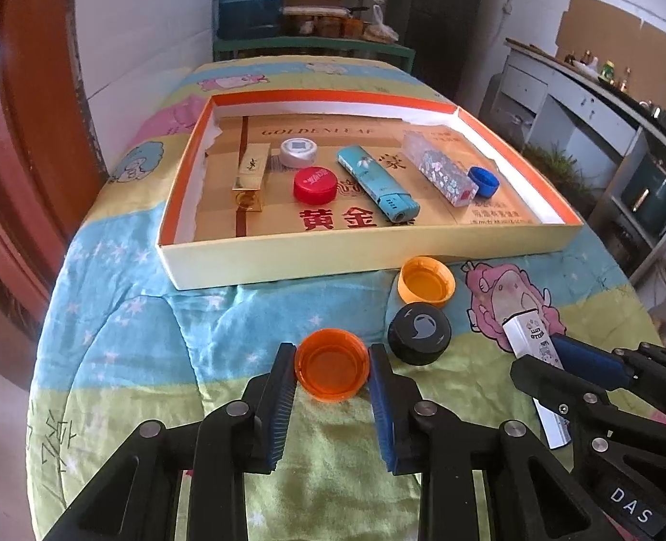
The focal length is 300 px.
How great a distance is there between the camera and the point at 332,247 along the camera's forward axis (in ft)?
0.452

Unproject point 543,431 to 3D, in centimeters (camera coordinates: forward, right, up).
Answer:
(10.8, 10.9, -8.3)

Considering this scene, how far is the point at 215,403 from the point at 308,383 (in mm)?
41

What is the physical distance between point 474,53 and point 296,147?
2.546 meters

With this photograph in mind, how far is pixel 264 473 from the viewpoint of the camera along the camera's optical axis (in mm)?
63

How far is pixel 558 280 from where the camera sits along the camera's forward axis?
17.8 cm

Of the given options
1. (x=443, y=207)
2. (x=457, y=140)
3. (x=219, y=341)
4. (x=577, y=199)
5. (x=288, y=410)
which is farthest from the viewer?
(x=577, y=199)

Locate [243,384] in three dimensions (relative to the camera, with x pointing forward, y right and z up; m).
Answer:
(0.115, -0.038, -0.048)

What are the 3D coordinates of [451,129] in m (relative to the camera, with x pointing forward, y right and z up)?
(0.320, 0.148, 0.177)

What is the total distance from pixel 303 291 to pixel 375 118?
258 mm

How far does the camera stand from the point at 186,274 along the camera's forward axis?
0.429ft

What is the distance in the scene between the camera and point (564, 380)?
0.094m

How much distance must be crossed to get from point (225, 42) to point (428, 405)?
3.988 ft

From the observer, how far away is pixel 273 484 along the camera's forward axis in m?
0.090

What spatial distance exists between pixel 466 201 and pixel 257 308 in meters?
0.175

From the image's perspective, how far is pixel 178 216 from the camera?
0.147m

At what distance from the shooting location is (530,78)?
97.7 centimetres

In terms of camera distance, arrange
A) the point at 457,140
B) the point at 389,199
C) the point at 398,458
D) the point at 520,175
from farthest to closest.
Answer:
1. the point at 457,140
2. the point at 520,175
3. the point at 389,199
4. the point at 398,458

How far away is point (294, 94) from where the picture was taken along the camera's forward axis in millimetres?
273

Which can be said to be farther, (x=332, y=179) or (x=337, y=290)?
(x=332, y=179)

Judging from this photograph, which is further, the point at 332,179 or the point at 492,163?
the point at 492,163

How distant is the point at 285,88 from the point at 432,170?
0.290 meters

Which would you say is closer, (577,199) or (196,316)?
(196,316)
